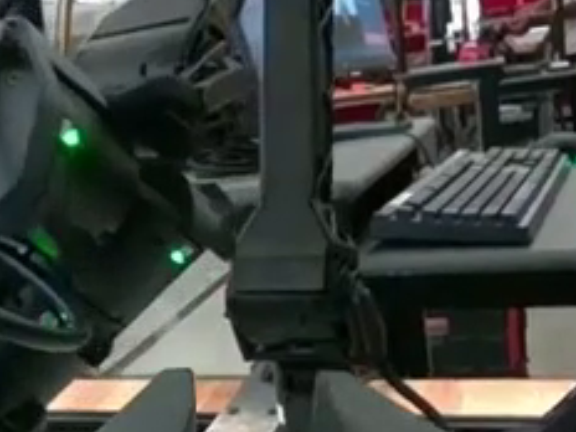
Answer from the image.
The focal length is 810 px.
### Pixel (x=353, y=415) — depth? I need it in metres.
About 0.091 metres.

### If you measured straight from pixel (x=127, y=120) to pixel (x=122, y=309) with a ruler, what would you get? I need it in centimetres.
About 7.3 centimetres, straight-line.

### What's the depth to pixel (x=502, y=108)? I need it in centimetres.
Roughly 372.2 centimetres.

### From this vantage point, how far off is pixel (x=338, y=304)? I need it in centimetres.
Close to 49.9 centimetres.

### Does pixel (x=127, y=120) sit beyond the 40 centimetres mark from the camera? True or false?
False

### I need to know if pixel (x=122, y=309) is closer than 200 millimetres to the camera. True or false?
False

